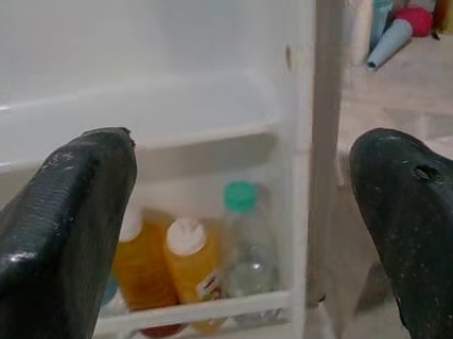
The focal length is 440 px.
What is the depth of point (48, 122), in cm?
35.0
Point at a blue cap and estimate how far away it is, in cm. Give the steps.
Location: (239, 192)
Edges: (224, 197), (257, 197)
Apparent size = 257 - 224 = 33 px
True size ≈ 3.3 cm
Depth = focal length × true size / apparent size = 440 × 3.3 / 33 = 44.0 cm
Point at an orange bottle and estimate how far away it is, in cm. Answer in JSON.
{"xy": [140, 266], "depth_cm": 46.7}
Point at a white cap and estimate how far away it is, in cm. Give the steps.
Location: (187, 237)
Edges: (167, 237), (205, 237)
Apparent size = 205 - 167 = 38 px
True size ≈ 4.1 cm
Depth = focal length × true size / apparent size = 440 × 4.1 / 38 = 47.5 cm
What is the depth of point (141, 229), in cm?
45.4
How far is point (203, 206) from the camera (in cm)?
45.8
